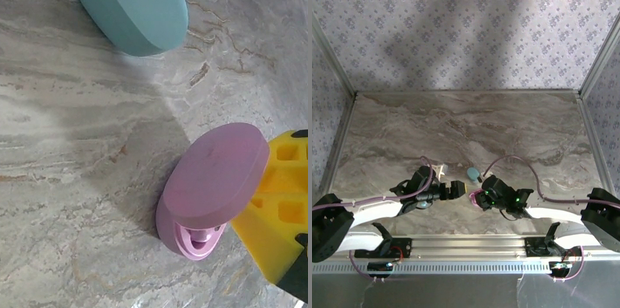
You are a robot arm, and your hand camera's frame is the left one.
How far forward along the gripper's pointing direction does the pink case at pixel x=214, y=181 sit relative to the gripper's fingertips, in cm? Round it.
About 5 cm.
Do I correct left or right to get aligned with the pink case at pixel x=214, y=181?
Right.
